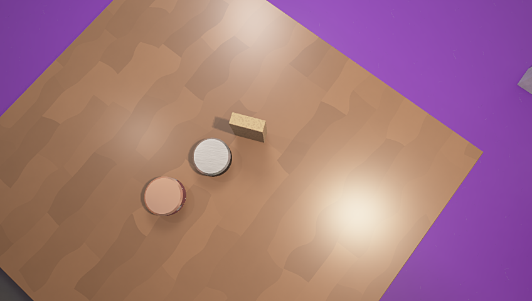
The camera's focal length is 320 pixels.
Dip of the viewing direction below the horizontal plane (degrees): 79
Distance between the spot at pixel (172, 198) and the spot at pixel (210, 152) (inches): 5
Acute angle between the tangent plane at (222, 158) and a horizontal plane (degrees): 0
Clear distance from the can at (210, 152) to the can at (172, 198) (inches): 2
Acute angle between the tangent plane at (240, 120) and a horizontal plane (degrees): 0
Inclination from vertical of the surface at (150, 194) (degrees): 90
